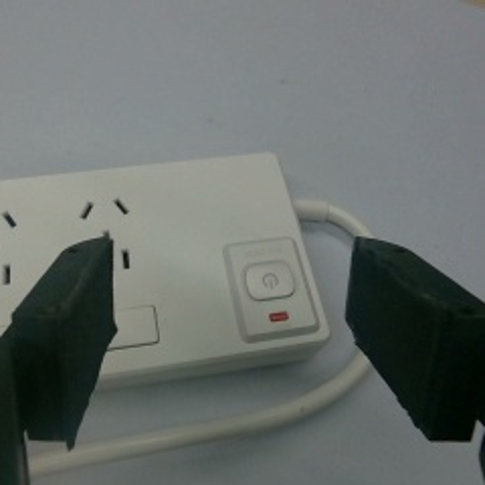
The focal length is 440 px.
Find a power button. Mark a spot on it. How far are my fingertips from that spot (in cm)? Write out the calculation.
Where the fingertips would meet: pixel (226, 267), depth ≈ 11.2 cm
Power button: pixel (271, 285), depth ≈ 16.3 cm
Forward = object depth - fingertip depth = 16.3 - 11.2 = 5.1 cm
Right of the fingertips ≈ 2.1 cm
Down from the fingertips ≈ 1.0 cm
Straight-line distance = √(forward² + right² + down²) = √(5.1² + 2.1² + 1.0²) = 5.6 cm
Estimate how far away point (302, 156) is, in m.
0.226
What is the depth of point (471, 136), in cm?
23.7
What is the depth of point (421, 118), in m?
0.240
